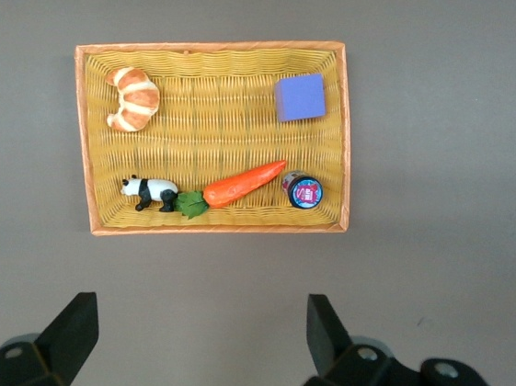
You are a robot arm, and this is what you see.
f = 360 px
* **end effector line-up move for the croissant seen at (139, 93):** 118 millimetres left / 160 millimetres up
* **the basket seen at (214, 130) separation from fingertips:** 447 millimetres
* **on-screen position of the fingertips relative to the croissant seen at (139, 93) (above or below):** below
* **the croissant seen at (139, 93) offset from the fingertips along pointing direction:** 384 millimetres
